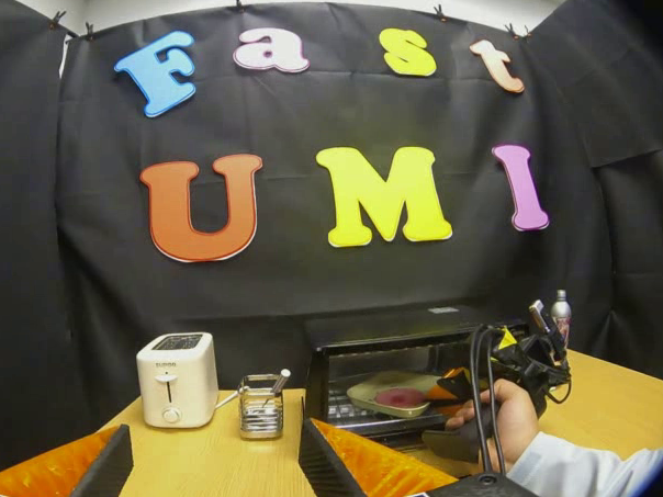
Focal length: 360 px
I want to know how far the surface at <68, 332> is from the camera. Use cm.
66cm
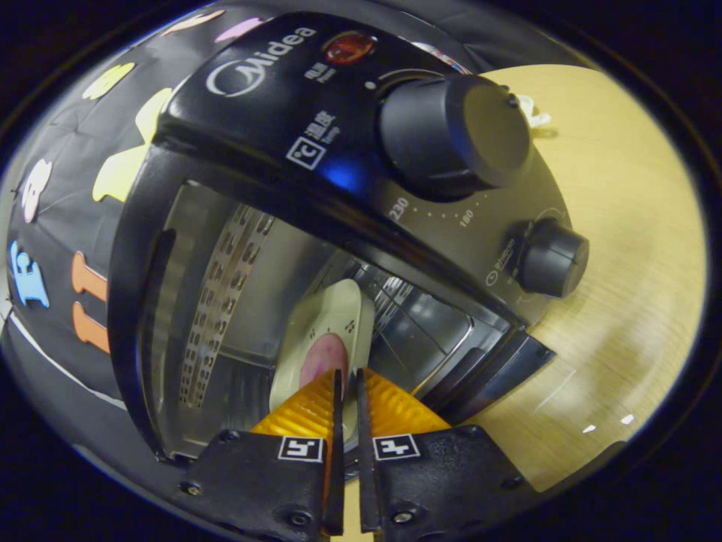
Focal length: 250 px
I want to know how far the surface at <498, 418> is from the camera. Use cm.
10cm
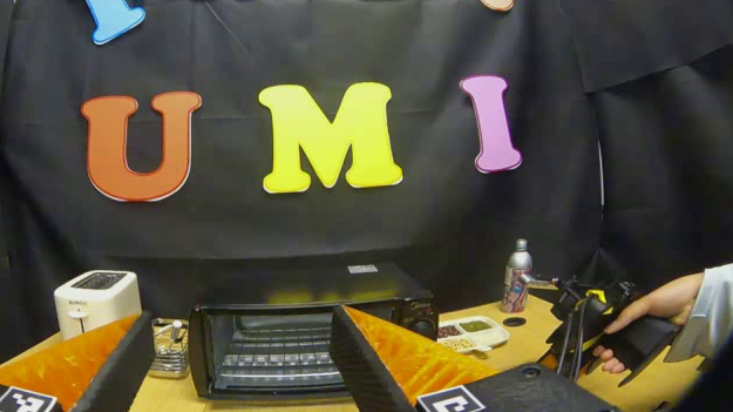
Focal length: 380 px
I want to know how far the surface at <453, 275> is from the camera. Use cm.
93cm
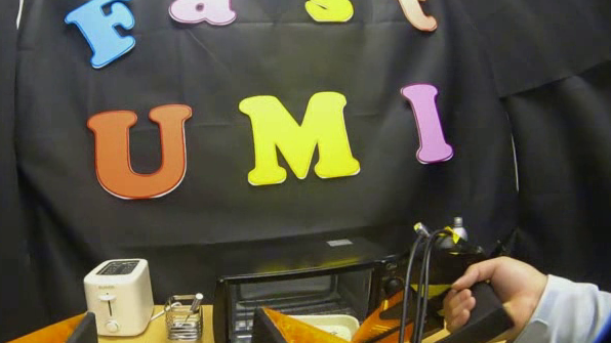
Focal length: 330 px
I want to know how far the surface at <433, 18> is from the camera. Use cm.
109cm
